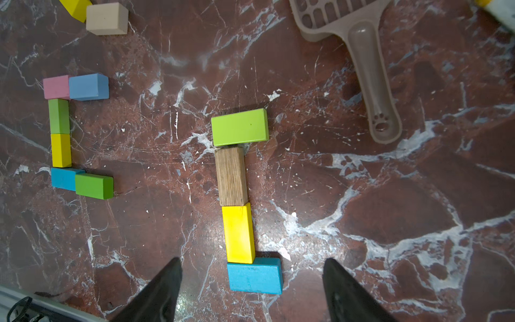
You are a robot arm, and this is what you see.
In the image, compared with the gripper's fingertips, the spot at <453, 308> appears lower.
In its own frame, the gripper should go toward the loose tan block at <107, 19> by 19 cm left and 14 cm up.
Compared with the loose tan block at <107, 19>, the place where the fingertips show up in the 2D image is lower.
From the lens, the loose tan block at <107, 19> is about 24 cm away.
